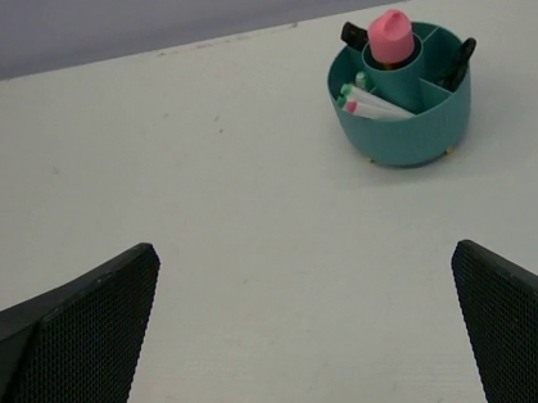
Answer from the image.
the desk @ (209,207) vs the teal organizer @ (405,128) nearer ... The teal organizer.
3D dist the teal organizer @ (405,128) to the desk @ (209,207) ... 10.2 inches.
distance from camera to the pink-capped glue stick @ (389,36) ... 18.8 inches.
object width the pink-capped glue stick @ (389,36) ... 1.6 inches.
